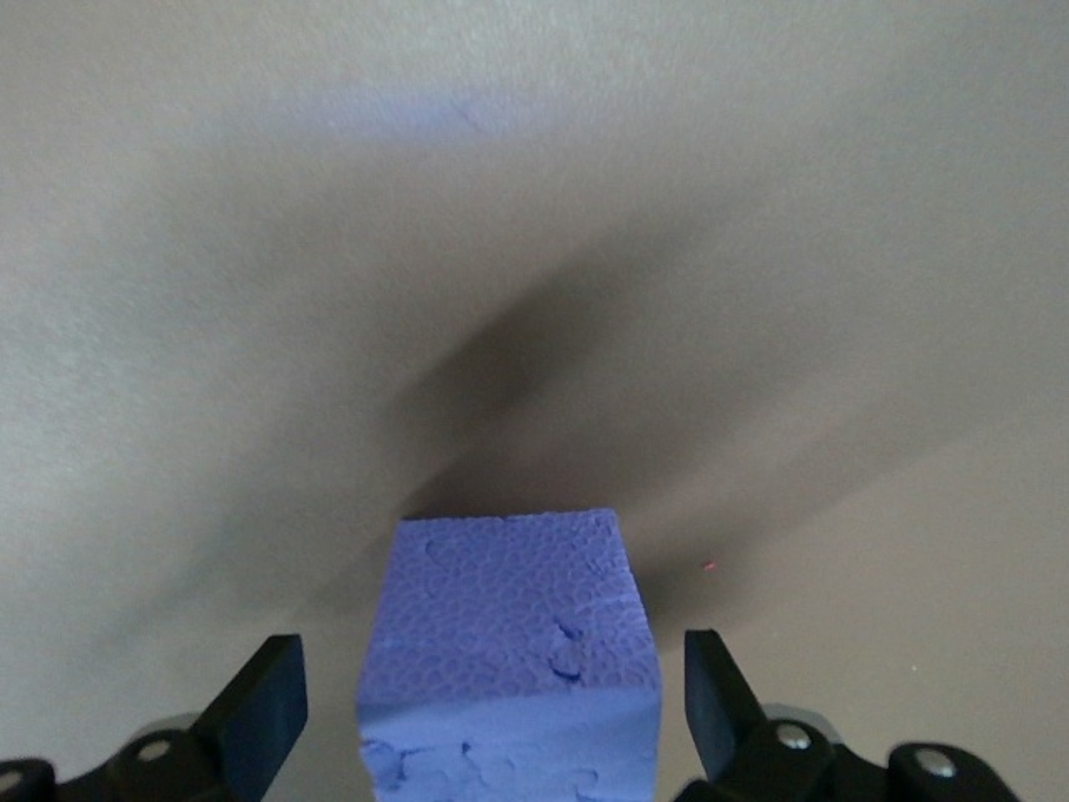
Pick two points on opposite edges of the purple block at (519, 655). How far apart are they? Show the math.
Physical span ≈ 5.9 cm
Endpoints: (368, 655), (655, 655)
Apparent span = 655 - 368 = 287 px
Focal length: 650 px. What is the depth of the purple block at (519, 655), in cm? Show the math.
Distance = focal length · physical span / apparent span = 650 · 5.9 / 287 = 13.4 cm
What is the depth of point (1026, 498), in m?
0.18
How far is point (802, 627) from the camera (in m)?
0.20
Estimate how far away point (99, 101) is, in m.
0.13
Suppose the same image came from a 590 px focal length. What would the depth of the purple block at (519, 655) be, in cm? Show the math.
Distance = focal length · physical span / apparent span = 590 · 5.9 / 287 = 12.1 cm
